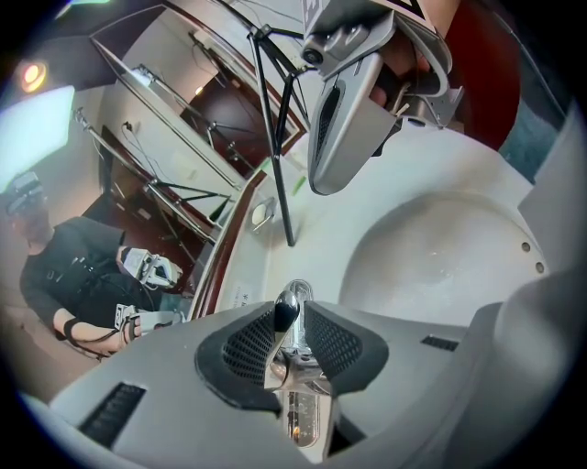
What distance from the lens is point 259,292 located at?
28.2 cm

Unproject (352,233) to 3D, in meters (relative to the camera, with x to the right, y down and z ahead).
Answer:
(0.114, 0.001, 0.242)

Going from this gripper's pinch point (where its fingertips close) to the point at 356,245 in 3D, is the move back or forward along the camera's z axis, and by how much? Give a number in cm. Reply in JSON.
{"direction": "forward", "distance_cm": 11.4}

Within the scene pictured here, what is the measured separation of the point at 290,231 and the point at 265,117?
24.1 cm

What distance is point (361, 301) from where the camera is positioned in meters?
0.169

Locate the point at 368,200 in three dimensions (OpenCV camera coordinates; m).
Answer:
(0.160, -0.067, 0.260)

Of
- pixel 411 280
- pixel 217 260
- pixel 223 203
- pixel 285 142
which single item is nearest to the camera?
pixel 411 280

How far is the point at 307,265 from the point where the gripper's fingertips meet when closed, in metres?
0.158

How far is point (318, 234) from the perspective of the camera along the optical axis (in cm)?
29.4

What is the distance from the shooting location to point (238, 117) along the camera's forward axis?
0.527 m

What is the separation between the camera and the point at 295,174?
483mm

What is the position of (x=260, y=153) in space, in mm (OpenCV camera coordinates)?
(-154, -408, 646)

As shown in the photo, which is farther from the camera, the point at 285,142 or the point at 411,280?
the point at 285,142

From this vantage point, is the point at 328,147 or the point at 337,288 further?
the point at 337,288

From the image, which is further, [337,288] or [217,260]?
[217,260]

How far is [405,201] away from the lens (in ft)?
0.669

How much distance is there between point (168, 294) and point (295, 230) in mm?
741

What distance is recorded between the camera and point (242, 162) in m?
0.667

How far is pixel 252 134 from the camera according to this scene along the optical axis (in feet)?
1.907

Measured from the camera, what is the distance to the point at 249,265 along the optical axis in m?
0.293

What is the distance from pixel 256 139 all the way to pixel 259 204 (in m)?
0.463

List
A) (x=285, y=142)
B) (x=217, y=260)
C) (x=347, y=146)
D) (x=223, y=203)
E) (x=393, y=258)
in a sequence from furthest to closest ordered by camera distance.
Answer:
(x=223, y=203)
(x=285, y=142)
(x=217, y=260)
(x=393, y=258)
(x=347, y=146)

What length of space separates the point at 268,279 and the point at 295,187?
12.81 inches

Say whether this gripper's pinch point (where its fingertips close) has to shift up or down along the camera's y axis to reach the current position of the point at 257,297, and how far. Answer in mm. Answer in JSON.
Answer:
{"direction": "down", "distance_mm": 84}

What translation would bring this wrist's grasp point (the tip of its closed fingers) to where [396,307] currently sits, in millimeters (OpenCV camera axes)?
(125, 41, 26)

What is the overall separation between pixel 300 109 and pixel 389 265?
513mm

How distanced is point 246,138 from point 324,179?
27.48 inches
